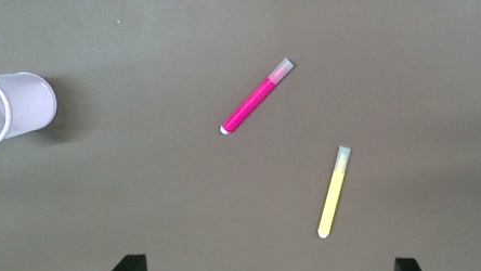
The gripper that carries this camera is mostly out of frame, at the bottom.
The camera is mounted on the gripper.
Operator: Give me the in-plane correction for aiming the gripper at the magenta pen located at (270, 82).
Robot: 0.029 metres to the left, then 0.055 metres up
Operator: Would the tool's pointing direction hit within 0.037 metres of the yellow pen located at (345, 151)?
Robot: No
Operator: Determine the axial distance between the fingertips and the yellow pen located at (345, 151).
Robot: 0.412 metres
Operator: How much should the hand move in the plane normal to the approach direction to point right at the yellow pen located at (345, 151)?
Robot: 0.073 metres to the right, then 0.039 metres down
